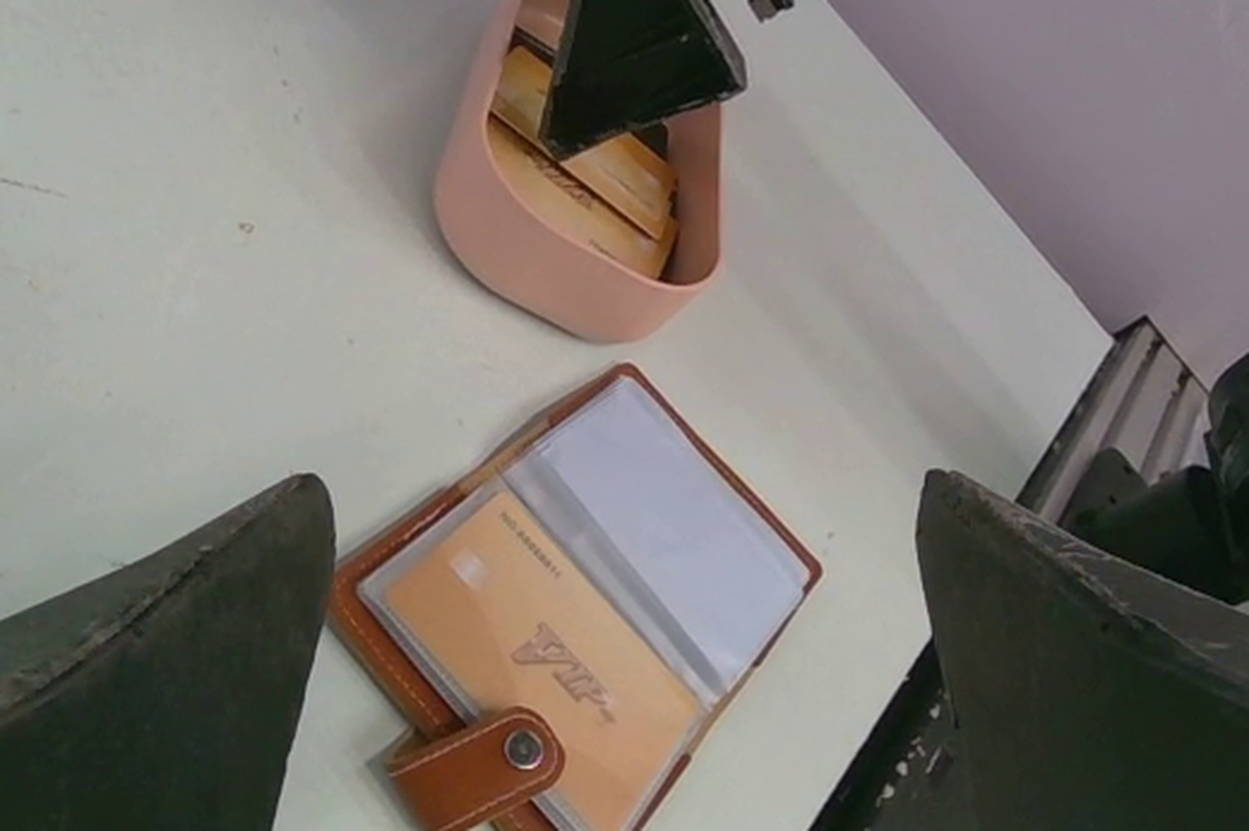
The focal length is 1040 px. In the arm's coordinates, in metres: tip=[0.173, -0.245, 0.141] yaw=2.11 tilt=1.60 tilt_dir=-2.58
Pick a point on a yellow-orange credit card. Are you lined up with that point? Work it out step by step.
Yellow-orange credit card: pixel (498, 608)
Spot straight below the gripper: (287, 781)
Offset right in the picture ≈ 0.044 m
Offset up in the picture ≈ 0.052 m
Picture right, in the arm's axes = (cos(yaw), sin(yaw)) = (cos(2.11), sin(2.11)) = (-0.513, 0.858)
Picture up, in the arm's axes = (-sin(yaw), cos(yaw)) = (-0.858, -0.513)
Move = offset right × picture right + offset up × picture up = 0.044 × (-0.513, 0.858) + 0.052 × (-0.858, -0.513) = (-0.067, 0.011) m
New position = tip + move = (0.173, -0.245) + (-0.067, 0.011) = (0.106, -0.234) m
Length of the move = √((-0.067)² + 0.011²) = 0.068 m
Lined up (within 0.02 m)? 0.068 ≥ 0.02, so no
